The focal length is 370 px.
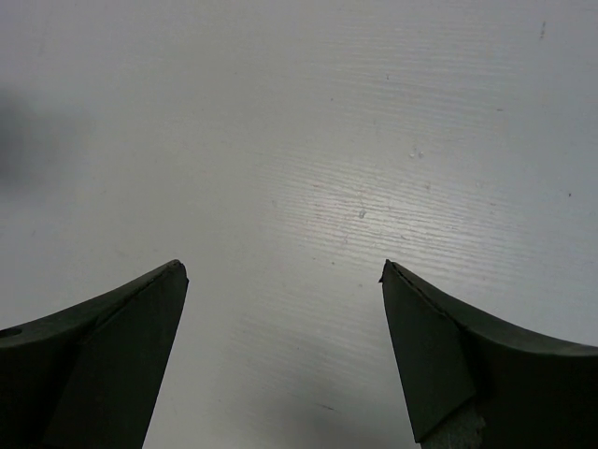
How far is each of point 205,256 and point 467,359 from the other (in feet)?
0.757

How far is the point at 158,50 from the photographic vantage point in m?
0.332

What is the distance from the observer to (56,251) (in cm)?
32.1

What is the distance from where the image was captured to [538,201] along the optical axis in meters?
0.224

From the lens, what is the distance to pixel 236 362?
0.258 m

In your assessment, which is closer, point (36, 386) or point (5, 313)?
point (36, 386)

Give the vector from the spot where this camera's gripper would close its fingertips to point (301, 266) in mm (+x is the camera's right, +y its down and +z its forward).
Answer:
(8, 9, 108)

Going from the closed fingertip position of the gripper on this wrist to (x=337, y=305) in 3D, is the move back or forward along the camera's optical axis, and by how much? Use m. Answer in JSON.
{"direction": "forward", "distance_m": 0.096}

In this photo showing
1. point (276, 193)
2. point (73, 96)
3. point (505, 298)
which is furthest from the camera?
point (73, 96)

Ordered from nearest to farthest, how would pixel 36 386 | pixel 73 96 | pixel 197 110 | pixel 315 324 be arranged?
pixel 36 386
pixel 315 324
pixel 197 110
pixel 73 96

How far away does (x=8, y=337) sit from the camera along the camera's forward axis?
0.073m

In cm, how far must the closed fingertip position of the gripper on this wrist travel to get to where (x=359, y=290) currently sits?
10.8

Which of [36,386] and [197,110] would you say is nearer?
[36,386]

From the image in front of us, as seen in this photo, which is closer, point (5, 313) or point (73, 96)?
point (5, 313)

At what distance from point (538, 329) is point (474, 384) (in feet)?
0.576

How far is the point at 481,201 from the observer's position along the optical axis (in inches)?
9.17

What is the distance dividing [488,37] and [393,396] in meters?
0.249

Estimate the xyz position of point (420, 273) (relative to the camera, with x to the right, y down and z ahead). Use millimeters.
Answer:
(78, 28, 235)

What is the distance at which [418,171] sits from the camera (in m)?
0.248

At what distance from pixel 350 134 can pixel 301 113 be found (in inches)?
1.70

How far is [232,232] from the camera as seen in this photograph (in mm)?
277

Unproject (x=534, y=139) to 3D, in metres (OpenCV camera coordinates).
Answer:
(0.150, -0.057, 0.231)

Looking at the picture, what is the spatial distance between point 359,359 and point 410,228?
0.301 ft

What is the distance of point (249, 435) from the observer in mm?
245

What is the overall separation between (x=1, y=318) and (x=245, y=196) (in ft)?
0.827

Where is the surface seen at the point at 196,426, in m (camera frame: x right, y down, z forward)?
(-0.073, 0.138, 0.257)

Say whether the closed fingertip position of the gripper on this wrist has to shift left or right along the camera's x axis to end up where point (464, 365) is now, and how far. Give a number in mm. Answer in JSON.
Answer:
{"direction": "right", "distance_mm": 41}
